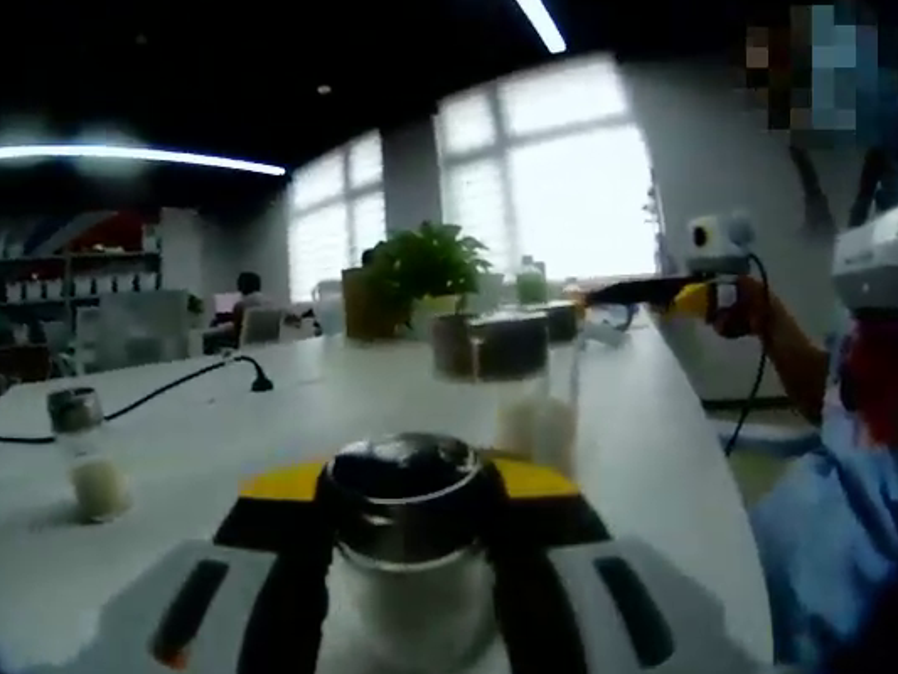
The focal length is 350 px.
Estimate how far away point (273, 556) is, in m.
0.055
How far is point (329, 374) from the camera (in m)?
0.652
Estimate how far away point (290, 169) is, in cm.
419.1
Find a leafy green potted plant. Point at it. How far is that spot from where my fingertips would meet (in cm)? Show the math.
Where the fingertips would meet: at (406, 445), depth ≈ 12.4 cm
Leafy green potted plant: at (427, 268), depth ≈ 105.2 cm
Ahead = object depth − fingertip depth = 105.2 − 12.4 = 92.8 cm
Right of the fingertips ≈ 4.4 cm
Down from the fingertips ≈ -17.3 cm
Total distance = √(ahead² + right² + down²) = √(92.8² + 4.4² + (-17.3)²) = 94.5 cm
